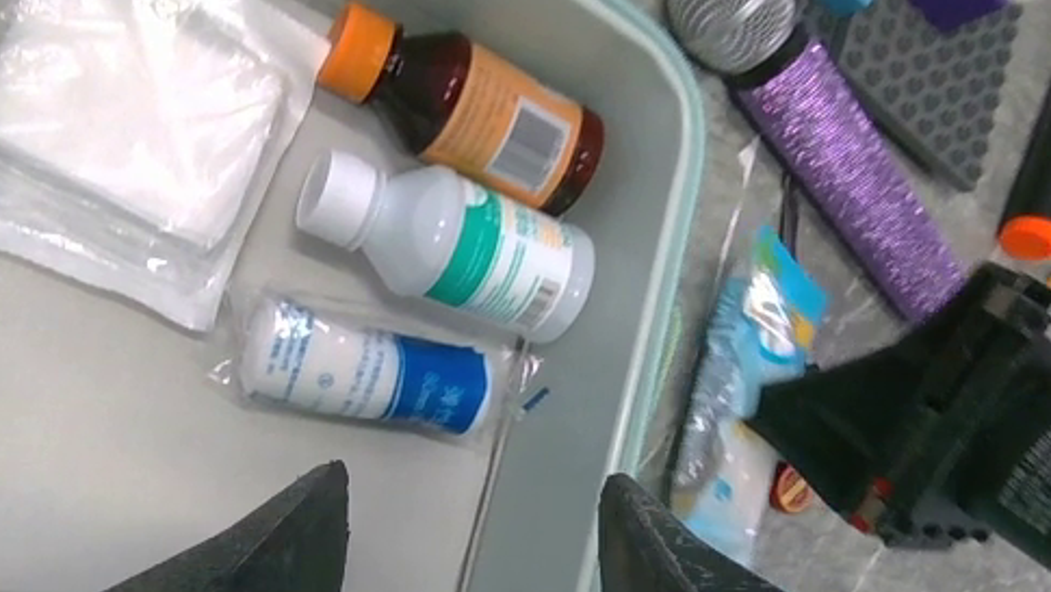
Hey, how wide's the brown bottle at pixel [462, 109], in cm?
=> 4.2 centimetres
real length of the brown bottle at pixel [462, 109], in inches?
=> 4.0 inches
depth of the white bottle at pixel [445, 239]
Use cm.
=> 27.6 centimetres
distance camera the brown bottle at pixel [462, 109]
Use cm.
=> 28.1 centimetres
